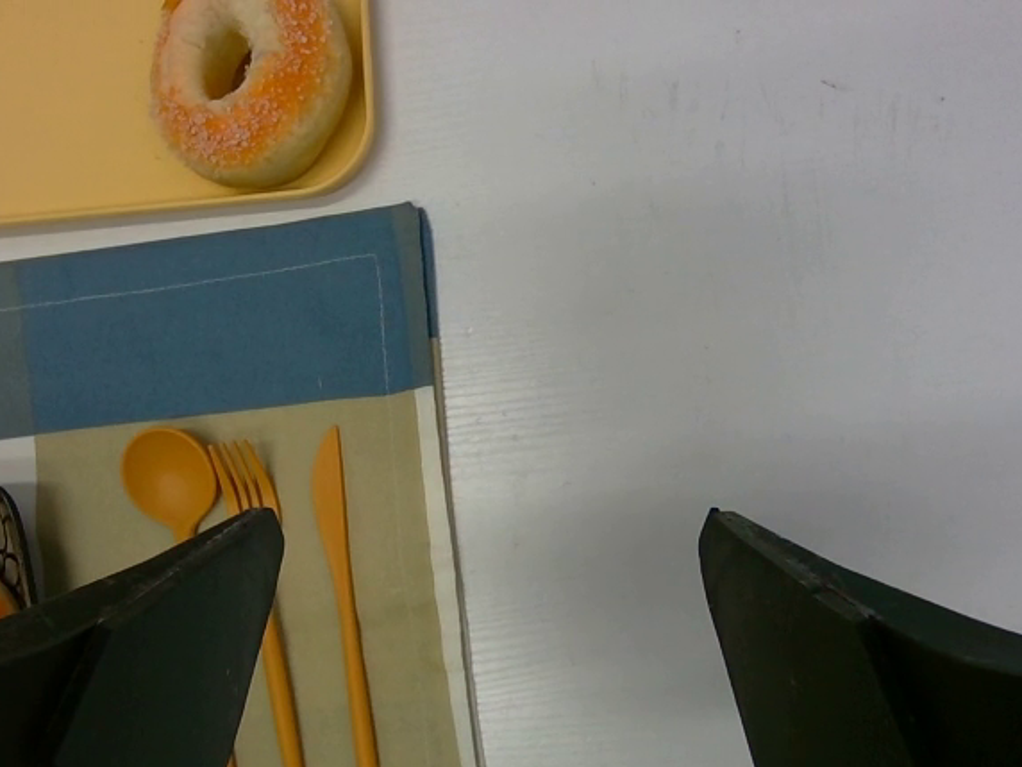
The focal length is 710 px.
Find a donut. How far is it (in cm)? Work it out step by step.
Location: (251, 75)
Edge pixels: (152, 93), (347, 93)
Span in the image = 347 − 152 = 195 px
Real span ≈ 7.9 cm
Distance from the camera = focal length × real span / span in the image = 710 × 7.9 / 195 = 28.8 cm
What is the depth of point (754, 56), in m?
0.302
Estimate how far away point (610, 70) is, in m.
0.306
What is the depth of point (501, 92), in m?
0.308
